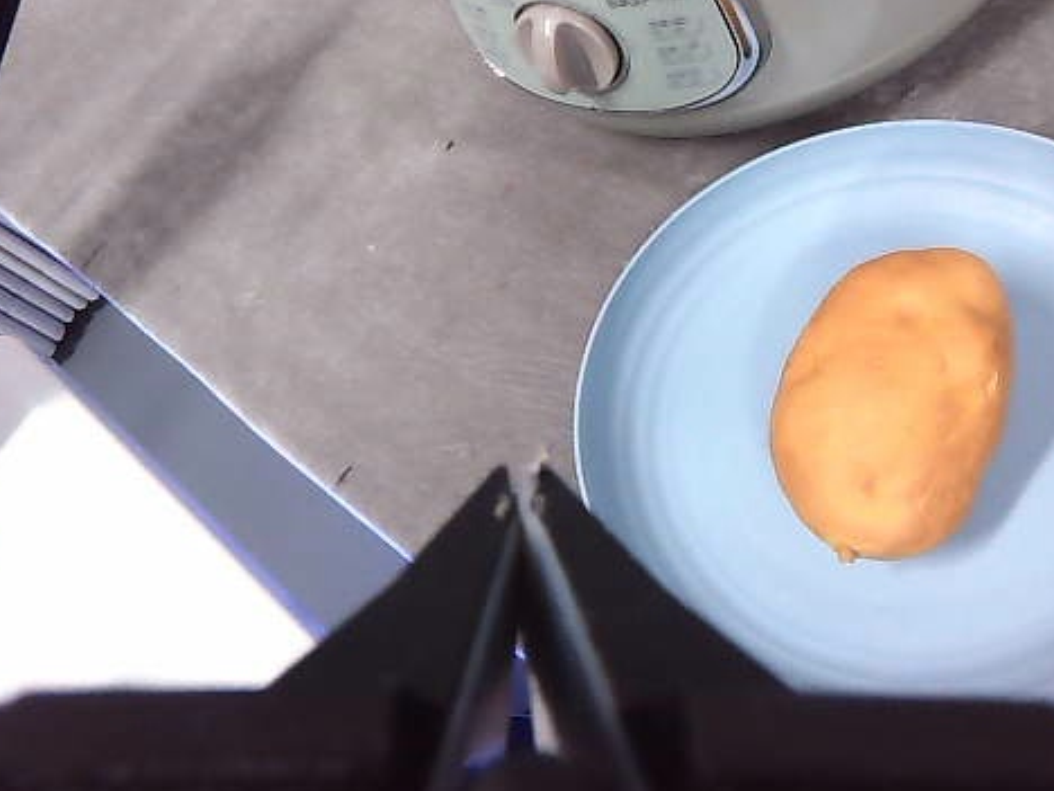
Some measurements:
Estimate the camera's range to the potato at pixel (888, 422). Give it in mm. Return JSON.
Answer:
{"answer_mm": 274}
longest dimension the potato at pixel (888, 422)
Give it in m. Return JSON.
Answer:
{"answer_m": 0.088}
